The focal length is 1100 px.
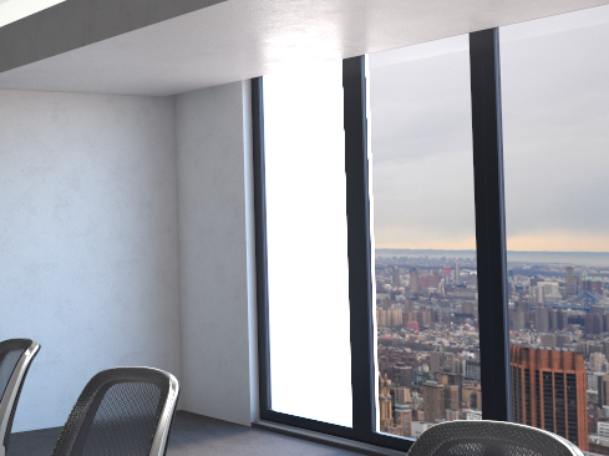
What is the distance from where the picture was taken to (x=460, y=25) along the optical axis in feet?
19.6

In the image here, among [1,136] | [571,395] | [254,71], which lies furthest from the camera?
[1,136]

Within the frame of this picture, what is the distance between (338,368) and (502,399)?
1.46 meters

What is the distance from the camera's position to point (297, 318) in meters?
7.91

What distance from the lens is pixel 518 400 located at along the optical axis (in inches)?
249

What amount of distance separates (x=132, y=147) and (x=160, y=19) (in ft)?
10.8

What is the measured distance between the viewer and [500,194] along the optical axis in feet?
20.9

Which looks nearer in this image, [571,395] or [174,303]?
[571,395]

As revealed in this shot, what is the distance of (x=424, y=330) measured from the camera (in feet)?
22.7

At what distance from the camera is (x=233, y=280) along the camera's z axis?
8.36m

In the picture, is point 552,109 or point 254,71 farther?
point 254,71

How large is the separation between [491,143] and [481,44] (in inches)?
23.0

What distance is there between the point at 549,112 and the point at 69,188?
3.89 meters

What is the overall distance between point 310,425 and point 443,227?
1.90m

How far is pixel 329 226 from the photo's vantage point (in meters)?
7.60

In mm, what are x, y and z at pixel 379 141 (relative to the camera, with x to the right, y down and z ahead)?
(480, -561, 7173)

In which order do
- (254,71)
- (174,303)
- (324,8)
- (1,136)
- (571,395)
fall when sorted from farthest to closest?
(174,303) > (1,136) > (254,71) > (571,395) > (324,8)

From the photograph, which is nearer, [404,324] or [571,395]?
[571,395]

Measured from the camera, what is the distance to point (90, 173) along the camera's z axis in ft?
27.9

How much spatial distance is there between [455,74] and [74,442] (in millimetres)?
4408

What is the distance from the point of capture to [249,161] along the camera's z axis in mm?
8241

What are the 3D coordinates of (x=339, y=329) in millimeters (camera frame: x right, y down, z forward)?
(231, 683, 7544)

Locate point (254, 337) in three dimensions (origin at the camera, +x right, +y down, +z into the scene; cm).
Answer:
(-37, 81, 825)
